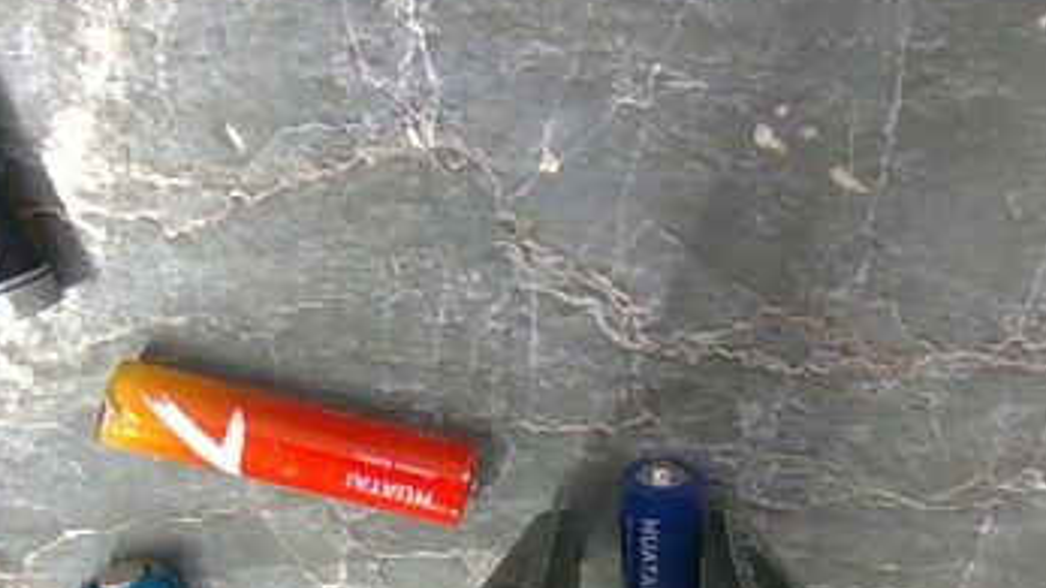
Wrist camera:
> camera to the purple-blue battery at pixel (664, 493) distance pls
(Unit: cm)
Roughly 14.4 cm.
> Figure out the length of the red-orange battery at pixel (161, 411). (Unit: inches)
It comes to about 1.7 in.
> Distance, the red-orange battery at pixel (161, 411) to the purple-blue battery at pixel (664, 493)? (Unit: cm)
Best guess: 5.9 cm.
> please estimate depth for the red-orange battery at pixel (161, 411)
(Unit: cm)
The camera is 13.3 cm from the red-orange battery at pixel (161, 411).
